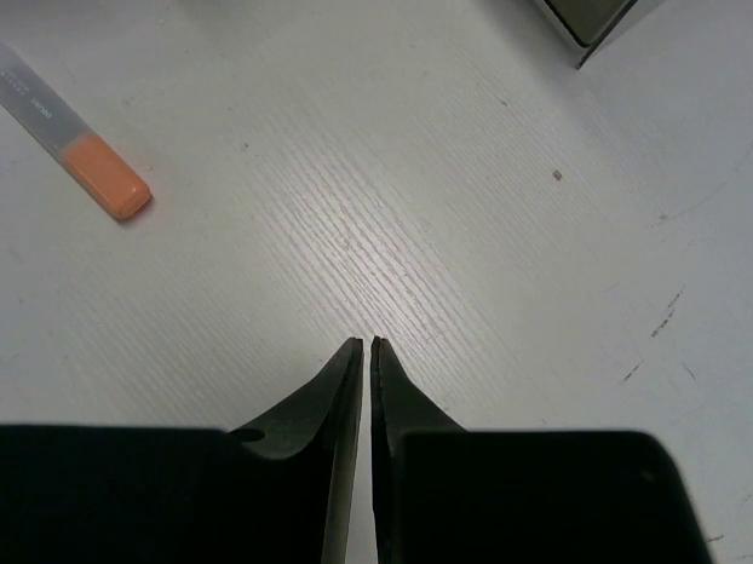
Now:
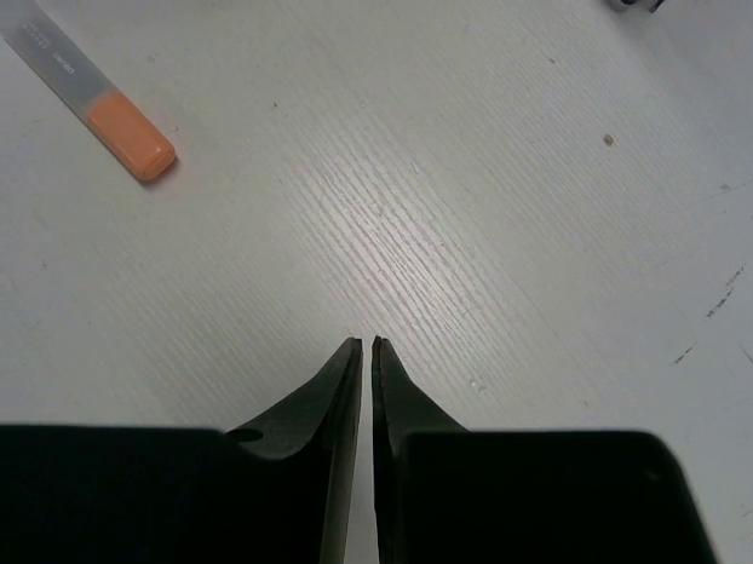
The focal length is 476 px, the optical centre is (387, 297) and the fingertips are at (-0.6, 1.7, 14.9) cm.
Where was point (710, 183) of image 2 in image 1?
[650, 213]
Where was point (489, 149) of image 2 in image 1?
[448, 185]
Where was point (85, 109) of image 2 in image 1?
[62, 152]
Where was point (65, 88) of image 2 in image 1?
[43, 132]
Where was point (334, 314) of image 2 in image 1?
[305, 342]
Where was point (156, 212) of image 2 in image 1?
[132, 248]
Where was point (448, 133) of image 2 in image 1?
[409, 171]
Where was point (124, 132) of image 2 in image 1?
[101, 174]
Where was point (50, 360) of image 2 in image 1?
[25, 393]
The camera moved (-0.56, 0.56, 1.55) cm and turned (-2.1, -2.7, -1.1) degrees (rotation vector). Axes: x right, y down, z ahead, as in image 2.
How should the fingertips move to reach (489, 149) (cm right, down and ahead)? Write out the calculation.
In image 1: (448, 185)
Lens distortion: small
With the camera's turn undone = (448, 185) rotated by (2.1, 2.7, 1.1) degrees = (474, 167)
Disparity in y = 167 - 149 = 18 px
Pixels from centre = 167 - 297 = -130 px
Depth = (focal length × move down - pixels from centre × move ahead) / disparity = (476 × 0.56 - (-130) × 1.55) / 18 = (266.56 - (-201.5)) / 18 = 468.06 / 18 = 26.0 cm
Right of the camera = (x - centre x) × depth / focal length = (489 - 387) × 26.0 / 476 = 5.6 cm
Down from the camera = (y - centre y) × depth / focal length = (149 - 297) × 26.0 / 476 = -8.1 cm
From the fingertips = (right, down, depth) - fingertips = (5.6, -8.1, 26.0) - (-0.6, 1.7, 14.9) = (6.2, -9.8, 11.1) cm
Between the fingers? no
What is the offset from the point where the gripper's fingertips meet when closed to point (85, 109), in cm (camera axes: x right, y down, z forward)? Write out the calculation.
In image 1: (62, 152)
Lens distortion: small
With the camera's turn undone = (62, 152) rotated by (2.1, 2.7, 1.1) degrees = (93, 132)
Disparity in y = 132 - 109 = 23 px
Pixels from centre = 132 - 297 = -165 px
Depth = (focal length × move down - pixels from centre × move ahead) / disparity = (476 × 0.56 - (-165) × 1.55) / 23 = (266.56 - (-255.75)) / 23 = 522.31 / 23 = 22.7 cm
Right of the camera ≈ -14.7 cm
Down from the camera ≈ -9.1 cm
From the fingertips = (right, down, depth) - fingertips = (-14.7, -9.1, 22.7) - (-0.6, 1.7, 14.9) = (-14.1, -10.8, 7.8) cm
Between the fingers? no
